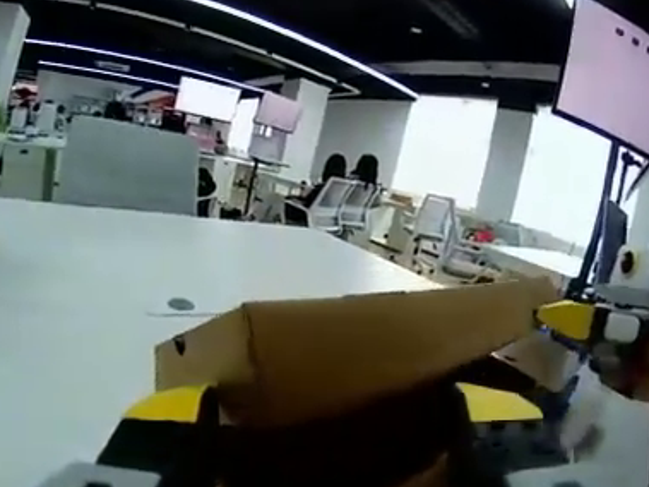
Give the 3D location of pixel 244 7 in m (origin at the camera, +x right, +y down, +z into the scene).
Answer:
(-0.937, -2.707, 3.450)

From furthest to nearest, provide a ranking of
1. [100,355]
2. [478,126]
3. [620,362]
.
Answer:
[478,126] > [100,355] > [620,362]

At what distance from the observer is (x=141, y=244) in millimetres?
674

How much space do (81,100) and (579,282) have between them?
6.77m

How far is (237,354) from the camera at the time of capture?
0.10m

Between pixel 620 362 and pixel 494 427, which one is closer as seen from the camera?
pixel 494 427

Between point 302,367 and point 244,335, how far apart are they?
0.02m

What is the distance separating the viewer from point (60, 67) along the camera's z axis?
4.32 m

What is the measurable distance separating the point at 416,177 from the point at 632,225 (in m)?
3.34

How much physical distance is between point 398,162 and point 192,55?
395.9 cm

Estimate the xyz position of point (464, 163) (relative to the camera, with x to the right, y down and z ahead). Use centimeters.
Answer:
(205.4, -115.4, 490.9)

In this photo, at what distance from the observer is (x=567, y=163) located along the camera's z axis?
3762mm

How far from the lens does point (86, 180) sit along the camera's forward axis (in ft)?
2.85

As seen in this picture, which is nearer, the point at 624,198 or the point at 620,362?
the point at 620,362

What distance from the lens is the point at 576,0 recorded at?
587mm

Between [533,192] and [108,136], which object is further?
[533,192]

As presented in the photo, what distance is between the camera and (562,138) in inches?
149.87

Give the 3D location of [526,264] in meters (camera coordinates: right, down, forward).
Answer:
(1.331, 0.149, 2.115)

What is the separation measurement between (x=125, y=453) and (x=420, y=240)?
411.6 cm

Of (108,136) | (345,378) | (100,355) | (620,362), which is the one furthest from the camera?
(108,136)

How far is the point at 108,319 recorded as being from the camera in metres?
0.38

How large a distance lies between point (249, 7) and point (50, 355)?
431.0cm

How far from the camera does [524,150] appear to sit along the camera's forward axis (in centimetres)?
422.4
